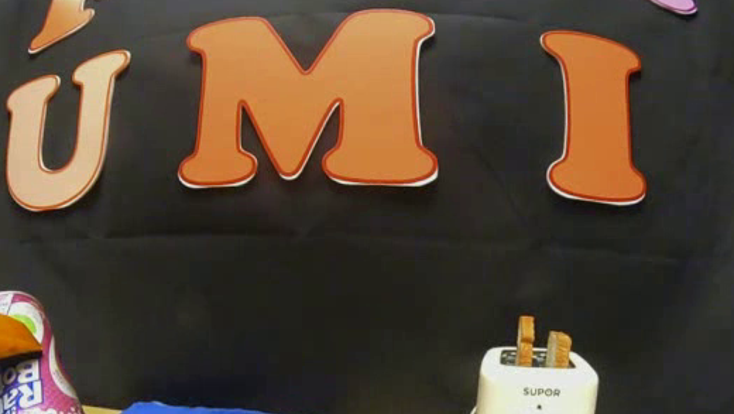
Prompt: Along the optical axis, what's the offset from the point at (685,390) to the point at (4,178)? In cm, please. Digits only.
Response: 21.5

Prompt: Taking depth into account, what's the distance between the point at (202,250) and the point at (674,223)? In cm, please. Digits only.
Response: 72.9

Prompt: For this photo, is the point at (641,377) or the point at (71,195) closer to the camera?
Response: point at (641,377)

